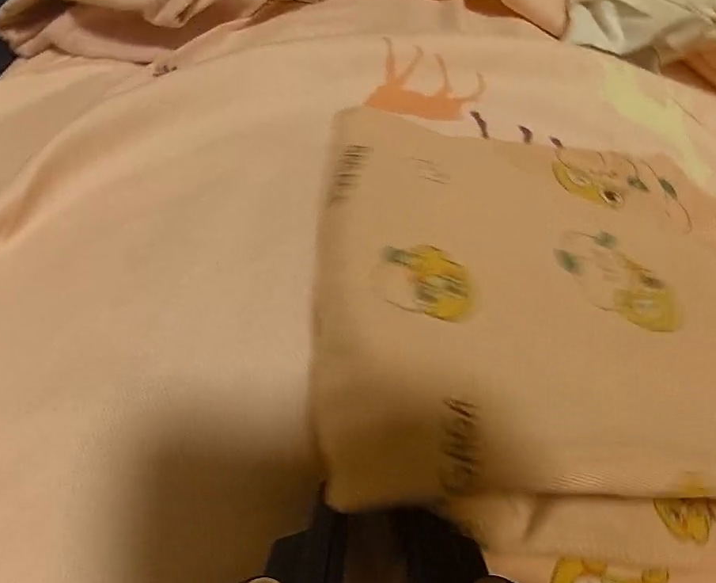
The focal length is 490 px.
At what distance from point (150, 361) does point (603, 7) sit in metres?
0.35

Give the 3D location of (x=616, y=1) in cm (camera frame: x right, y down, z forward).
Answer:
(17.5, -21.2, 26.3)

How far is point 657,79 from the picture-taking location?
9.50 inches

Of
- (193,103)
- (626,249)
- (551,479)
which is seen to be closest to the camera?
(551,479)

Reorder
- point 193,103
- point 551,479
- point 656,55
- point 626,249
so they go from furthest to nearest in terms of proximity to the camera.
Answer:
1. point 656,55
2. point 193,103
3. point 626,249
4. point 551,479

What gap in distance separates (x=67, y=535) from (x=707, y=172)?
0.32 m

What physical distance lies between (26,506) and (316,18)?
0.982 ft

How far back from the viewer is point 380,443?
106mm

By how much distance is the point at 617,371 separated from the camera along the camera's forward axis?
128 millimetres

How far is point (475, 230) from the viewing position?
0.515 ft

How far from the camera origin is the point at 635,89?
237 mm

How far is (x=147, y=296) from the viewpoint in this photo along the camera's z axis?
14.1 cm

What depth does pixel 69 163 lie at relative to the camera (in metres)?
0.17

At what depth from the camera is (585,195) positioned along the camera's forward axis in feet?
0.60

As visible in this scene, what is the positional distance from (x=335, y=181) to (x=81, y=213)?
0.10m

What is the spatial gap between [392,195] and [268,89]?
0.291 ft

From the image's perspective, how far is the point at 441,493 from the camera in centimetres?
10.0

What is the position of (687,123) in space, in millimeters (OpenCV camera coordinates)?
(197, -111, 236)

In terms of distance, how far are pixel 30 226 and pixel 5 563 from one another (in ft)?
0.39

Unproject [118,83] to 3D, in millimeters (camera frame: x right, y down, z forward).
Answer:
(-121, -110, 212)

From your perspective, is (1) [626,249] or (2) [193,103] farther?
(2) [193,103]

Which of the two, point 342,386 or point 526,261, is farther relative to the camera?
point 526,261

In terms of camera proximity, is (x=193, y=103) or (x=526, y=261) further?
(x=193, y=103)
